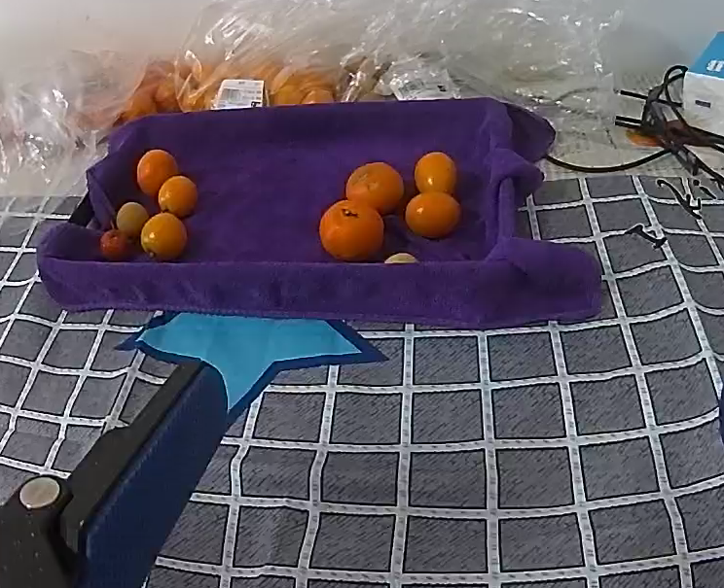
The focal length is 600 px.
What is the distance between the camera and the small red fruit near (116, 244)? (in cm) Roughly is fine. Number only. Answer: 42
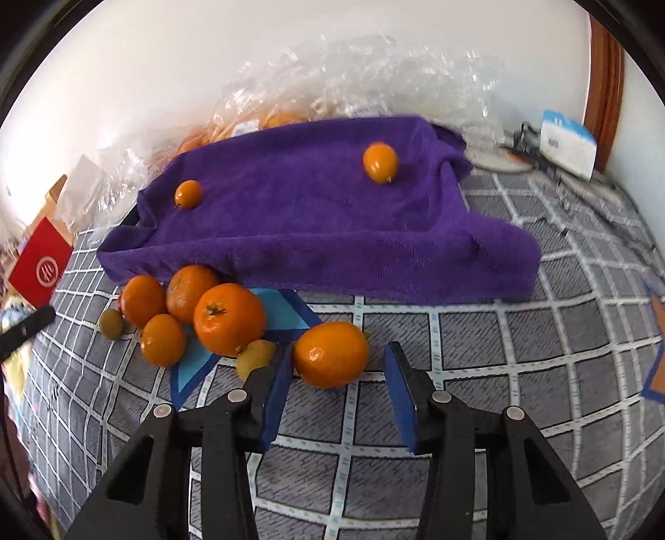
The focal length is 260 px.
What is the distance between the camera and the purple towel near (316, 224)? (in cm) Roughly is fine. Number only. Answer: 19
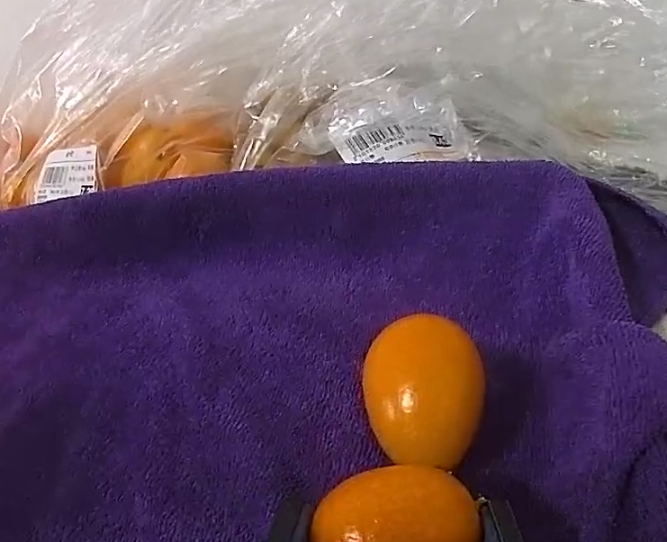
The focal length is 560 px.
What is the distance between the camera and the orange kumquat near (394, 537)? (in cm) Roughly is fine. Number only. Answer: 9
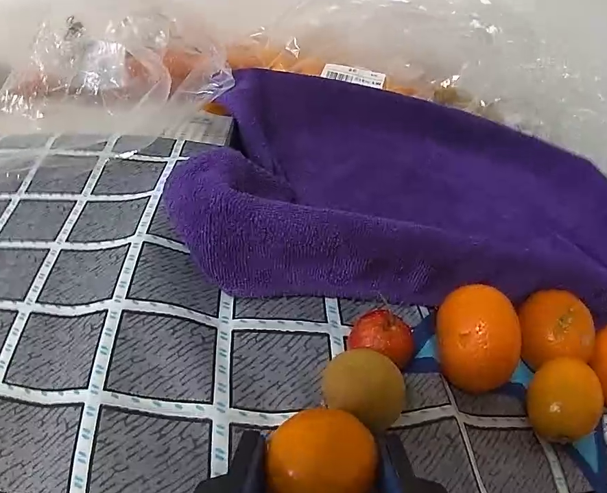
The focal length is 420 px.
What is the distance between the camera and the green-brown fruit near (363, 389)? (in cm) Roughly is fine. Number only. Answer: 12
